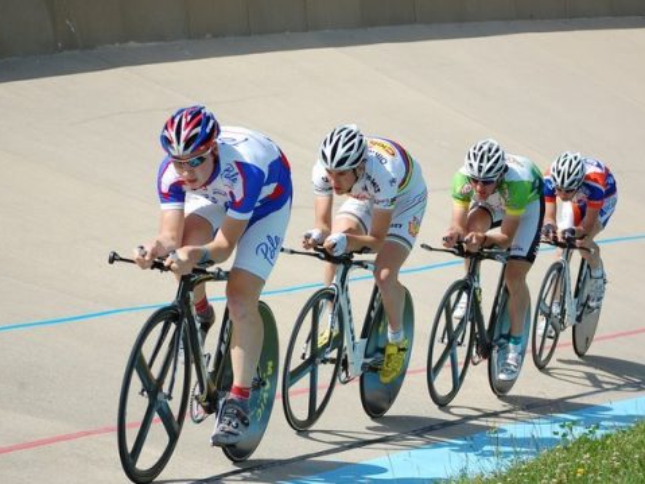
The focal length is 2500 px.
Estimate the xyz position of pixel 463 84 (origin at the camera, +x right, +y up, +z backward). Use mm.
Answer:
(1702, 1896, -30070)

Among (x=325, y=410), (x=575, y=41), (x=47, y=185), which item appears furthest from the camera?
(x=575, y=41)

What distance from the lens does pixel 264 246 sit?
1063cm

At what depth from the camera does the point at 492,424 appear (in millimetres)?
13277

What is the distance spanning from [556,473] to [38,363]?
4.00 meters

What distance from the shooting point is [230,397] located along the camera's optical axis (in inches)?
413

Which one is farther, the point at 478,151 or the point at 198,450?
the point at 478,151

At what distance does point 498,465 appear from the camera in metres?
10.7

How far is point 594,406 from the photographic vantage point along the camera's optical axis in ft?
47.2

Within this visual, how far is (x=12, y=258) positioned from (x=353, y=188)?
503 cm

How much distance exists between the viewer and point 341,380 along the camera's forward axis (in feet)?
40.5

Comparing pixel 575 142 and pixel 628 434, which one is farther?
pixel 575 142

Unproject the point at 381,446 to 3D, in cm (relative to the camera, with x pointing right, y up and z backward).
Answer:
(28, -98, -1201)

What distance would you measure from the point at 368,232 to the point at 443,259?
7599 millimetres

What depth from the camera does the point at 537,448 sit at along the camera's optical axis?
38.7ft

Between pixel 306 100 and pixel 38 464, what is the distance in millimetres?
15892

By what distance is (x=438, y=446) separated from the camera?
1217cm

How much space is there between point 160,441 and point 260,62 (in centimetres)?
1699

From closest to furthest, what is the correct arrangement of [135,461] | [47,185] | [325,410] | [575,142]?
[135,461] → [325,410] → [47,185] → [575,142]

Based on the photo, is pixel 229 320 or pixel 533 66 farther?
pixel 533 66

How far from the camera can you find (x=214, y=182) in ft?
33.8

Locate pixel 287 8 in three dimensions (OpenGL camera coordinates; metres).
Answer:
(-0.42, 2.79, -29.92)

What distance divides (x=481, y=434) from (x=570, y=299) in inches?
134
